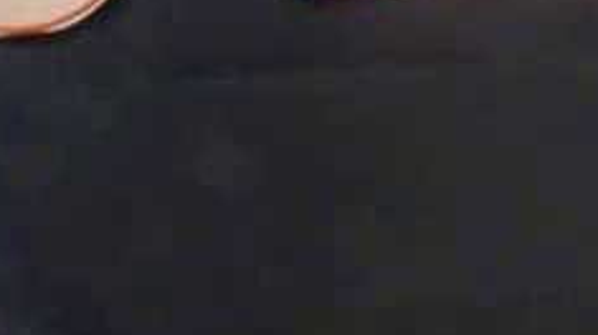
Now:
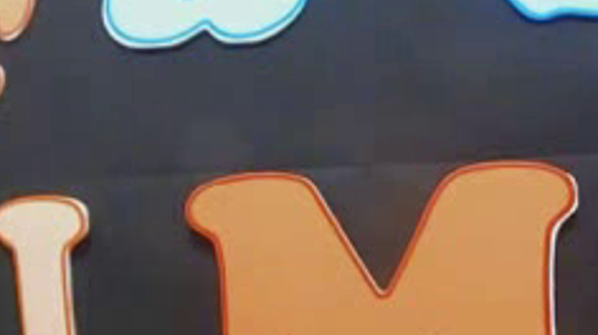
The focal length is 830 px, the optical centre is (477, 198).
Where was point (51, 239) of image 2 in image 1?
out of view
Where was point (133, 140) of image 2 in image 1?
out of view
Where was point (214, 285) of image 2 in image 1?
out of view
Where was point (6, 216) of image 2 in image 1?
out of view
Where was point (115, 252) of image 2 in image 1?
out of view
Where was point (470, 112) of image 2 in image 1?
out of view
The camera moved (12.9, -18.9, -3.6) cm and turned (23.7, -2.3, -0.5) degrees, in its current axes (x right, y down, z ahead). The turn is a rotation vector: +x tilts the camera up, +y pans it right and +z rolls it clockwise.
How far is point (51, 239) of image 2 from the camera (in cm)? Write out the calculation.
Same point in image 1: out of view, so can't triangulate
Depth by eye ≈ 75.9 cm
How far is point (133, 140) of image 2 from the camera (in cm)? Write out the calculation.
Same point in image 1: out of view, so can't triangulate
Depth by eye ≈ 77.1 cm
